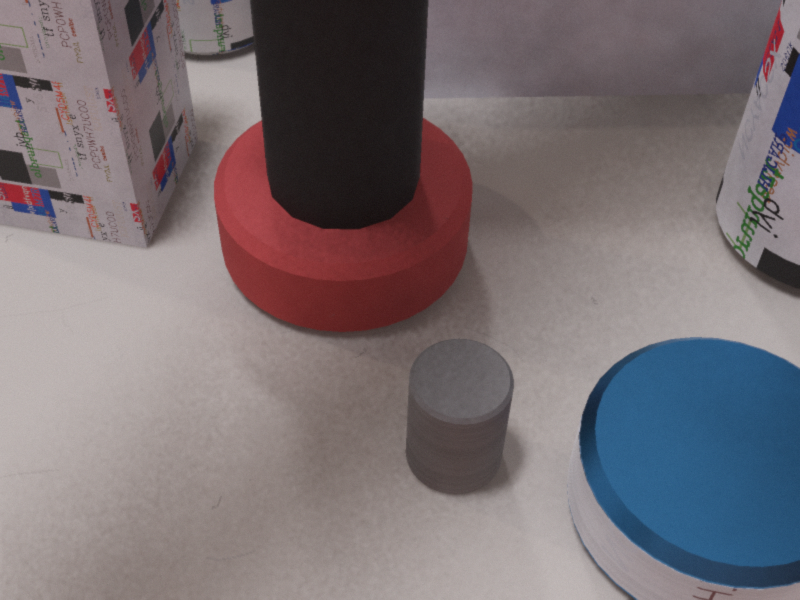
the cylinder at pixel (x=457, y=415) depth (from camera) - 31.8 cm
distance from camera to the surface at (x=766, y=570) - 29.8 cm
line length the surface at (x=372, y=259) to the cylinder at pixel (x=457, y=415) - 7.1 cm
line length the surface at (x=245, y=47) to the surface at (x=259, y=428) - 20.0 cm
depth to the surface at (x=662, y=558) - 30.3 cm
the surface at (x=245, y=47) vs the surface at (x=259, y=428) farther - the surface at (x=245, y=47)
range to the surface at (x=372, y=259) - 36.5 cm
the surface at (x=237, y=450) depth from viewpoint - 35.8 cm
